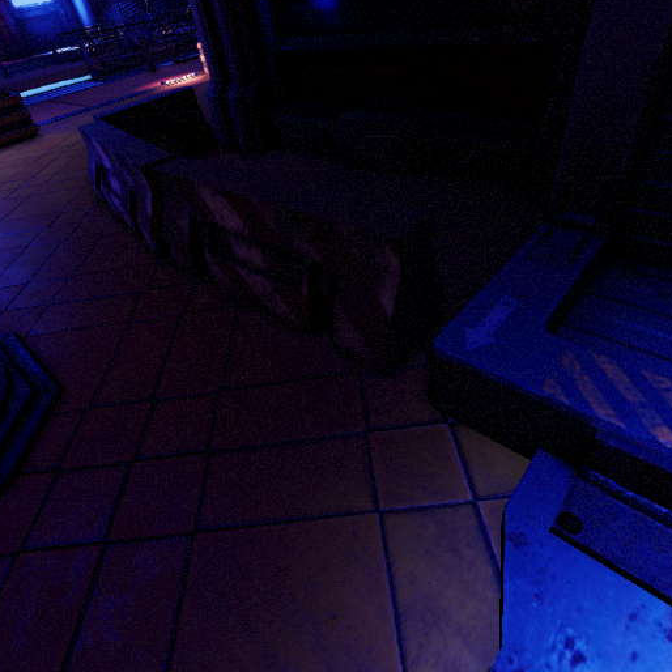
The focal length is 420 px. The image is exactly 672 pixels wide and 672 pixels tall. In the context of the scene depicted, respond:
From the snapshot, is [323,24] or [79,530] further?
[323,24]

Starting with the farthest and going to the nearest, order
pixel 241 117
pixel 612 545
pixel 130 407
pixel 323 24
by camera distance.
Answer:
pixel 241 117
pixel 323 24
pixel 130 407
pixel 612 545

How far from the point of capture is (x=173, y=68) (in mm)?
14355

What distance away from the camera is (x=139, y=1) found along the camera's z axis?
125 feet

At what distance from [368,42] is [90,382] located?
4450mm

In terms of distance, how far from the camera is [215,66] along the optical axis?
19.0 feet

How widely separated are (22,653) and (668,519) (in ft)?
8.60

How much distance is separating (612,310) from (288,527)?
7.11 feet

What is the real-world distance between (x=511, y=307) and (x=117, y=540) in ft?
7.56

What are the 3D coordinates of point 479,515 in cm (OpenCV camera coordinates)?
(64, 80, 191)

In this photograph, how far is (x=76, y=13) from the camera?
119ft

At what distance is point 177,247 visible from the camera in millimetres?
3657

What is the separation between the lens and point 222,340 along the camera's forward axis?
9.92 ft

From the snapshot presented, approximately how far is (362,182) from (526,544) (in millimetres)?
4089

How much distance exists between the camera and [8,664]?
1682 millimetres

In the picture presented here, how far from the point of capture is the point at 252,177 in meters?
2.96

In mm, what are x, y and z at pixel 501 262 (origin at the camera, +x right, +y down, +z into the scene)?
(1293, -584, 3317)

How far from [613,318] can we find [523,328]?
0.72 meters

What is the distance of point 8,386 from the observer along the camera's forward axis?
2769mm

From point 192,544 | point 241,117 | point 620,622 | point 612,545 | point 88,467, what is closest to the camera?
point 620,622

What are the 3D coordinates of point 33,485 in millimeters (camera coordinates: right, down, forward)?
(-1689, 831, 2296)

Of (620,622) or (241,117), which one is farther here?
(241,117)

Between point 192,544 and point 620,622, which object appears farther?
point 192,544
